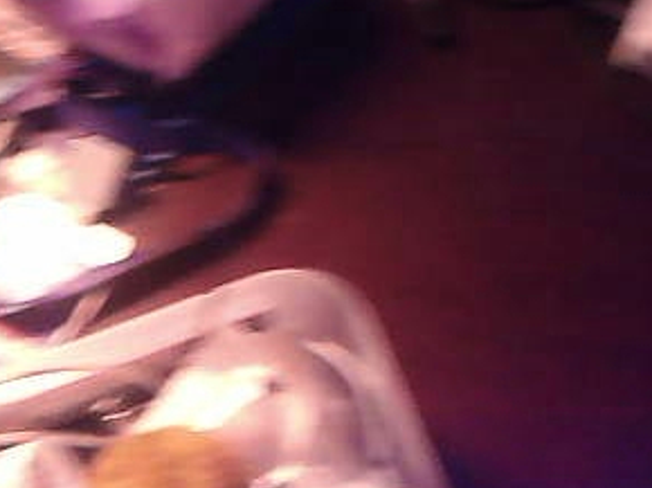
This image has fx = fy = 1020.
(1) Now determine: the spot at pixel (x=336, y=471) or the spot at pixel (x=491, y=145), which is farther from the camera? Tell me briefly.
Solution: The spot at pixel (x=491, y=145).
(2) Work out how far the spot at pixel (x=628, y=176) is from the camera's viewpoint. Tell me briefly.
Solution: Its depth is about 492 mm.
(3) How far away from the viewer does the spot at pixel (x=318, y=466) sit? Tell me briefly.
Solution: Somewhere near 324 mm.
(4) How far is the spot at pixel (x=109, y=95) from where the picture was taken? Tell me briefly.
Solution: Somewhere near 482 mm.
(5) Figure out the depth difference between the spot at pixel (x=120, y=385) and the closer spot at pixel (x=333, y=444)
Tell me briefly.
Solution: The gap is 58 mm.
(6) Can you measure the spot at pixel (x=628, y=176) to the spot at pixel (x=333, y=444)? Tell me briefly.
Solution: About 239 mm, straight-line.
